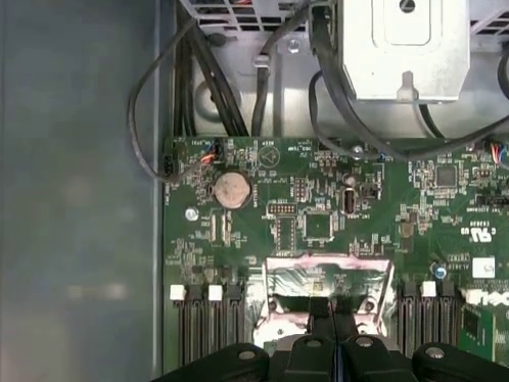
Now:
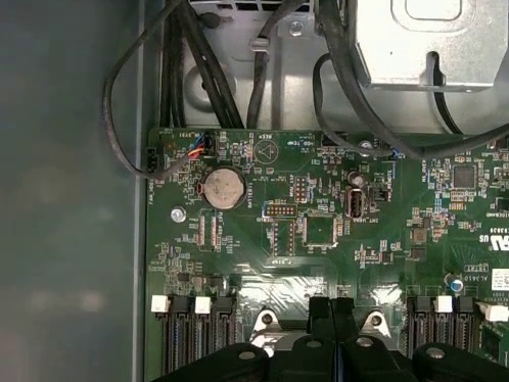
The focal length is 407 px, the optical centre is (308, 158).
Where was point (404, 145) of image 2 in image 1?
[391, 149]
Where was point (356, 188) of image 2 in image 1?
[349, 187]
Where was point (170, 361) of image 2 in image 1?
[186, 342]
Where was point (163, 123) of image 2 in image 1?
[176, 132]
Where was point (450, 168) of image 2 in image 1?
[433, 168]
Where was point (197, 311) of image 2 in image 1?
[210, 298]
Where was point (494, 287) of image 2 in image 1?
[474, 274]
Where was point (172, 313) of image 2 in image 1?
[188, 300]
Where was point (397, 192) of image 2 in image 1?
[386, 191]
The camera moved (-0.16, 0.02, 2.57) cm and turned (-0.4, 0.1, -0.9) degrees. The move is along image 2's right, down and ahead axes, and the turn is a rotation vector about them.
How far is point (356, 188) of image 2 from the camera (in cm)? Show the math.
Match in image 1: (349, 187)
Lens distortion: small
Without the rotation = (349, 187) rotated by (0.4, -0.1, 0.9) degrees = (348, 185)
Disparity in x = 348 − 356 = -8 px, too small to triangulate
Depth ≈ 19.9 cm
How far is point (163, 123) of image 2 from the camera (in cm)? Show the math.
Match in image 1: (176, 132)
Lens distortion: small
Without the rotation = (176, 132) rotated by (0.4, -0.1, 0.9) degrees = (176, 127)
Disparity in x = 176 − 163 = 13 px
Pixels from centre = 176 − 308 = -132 px
Depth = (focal length × move right − pixels from centre × move ahead) ÷ disparity = (407 × (-0.16) − (-132) × 2.57) ÷ 13 = (-65.12 − (-339.24)) ÷ 13 = 274.12 ÷ 13 = 21.1 cm
